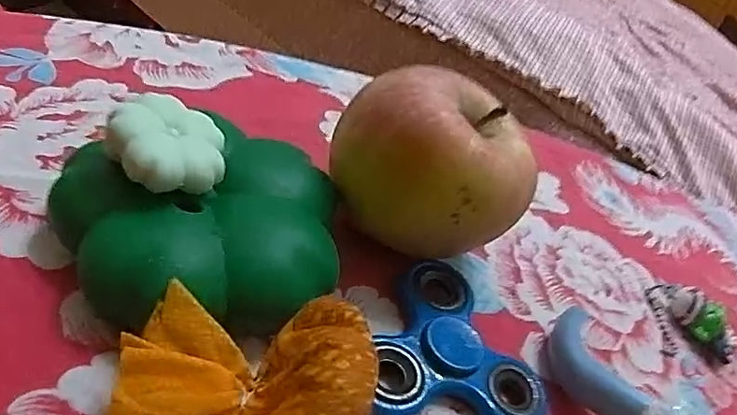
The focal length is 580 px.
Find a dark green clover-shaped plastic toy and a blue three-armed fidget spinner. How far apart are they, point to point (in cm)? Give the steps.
Dark green clover-shaped plastic toy: pixel (203, 233), depth ≈ 15.9 cm
Blue three-armed fidget spinner: pixel (446, 354), depth ≈ 17.6 cm
Offset across the image ≈ 8.1 cm
Depth offset = 17.6 − 15.9 = 1.7 cm
Straight-line distance = √(offset across the image² + depth offset²) = √(8.1² + 1.7²) = 8.3 cm
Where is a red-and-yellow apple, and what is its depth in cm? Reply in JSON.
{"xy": [432, 158], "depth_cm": 17.1}
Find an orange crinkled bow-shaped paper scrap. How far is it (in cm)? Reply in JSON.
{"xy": [156, 410], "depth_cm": 12.2}
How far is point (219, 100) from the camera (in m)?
0.254
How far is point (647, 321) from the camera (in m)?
0.238
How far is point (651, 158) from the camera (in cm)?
59.7
